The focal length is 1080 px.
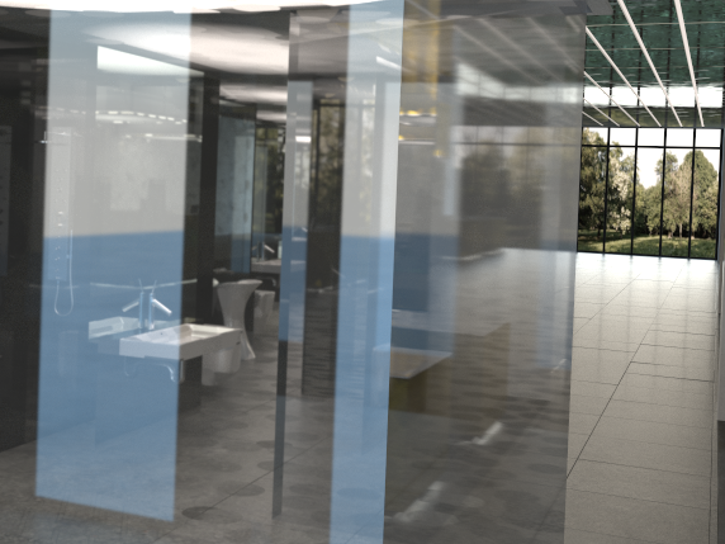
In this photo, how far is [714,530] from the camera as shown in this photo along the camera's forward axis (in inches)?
361

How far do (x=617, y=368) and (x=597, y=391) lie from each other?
228 centimetres

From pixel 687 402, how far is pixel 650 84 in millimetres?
19283

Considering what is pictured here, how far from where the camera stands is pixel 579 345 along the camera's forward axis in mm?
19763

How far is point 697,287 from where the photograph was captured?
34701 millimetres

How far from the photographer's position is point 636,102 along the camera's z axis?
3833 centimetres

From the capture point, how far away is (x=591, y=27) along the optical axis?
21.7 metres

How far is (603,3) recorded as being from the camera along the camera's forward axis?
285 inches

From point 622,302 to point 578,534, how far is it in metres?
20.2

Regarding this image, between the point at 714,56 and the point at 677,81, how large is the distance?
581 centimetres

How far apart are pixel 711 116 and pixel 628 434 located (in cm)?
3370

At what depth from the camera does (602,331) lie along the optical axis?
2203cm

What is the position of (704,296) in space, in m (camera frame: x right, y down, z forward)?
(9.19, 0.59, 31.59)

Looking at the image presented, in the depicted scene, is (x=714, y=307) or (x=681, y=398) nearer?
(x=681, y=398)

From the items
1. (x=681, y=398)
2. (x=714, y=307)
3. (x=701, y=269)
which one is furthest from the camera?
(x=701, y=269)

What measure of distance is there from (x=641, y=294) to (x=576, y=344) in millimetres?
11695

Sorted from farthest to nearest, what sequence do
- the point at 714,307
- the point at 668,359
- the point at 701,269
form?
the point at 701,269 → the point at 714,307 → the point at 668,359

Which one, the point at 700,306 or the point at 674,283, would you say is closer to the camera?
the point at 700,306

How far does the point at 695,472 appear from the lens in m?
11.1

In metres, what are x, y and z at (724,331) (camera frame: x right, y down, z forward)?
(4.21, 0.68, 13.71)

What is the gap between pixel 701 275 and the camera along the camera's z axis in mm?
40134

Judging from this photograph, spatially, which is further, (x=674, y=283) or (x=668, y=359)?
(x=674, y=283)

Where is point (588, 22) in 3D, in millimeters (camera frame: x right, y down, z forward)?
(4193, -4746, 21036)
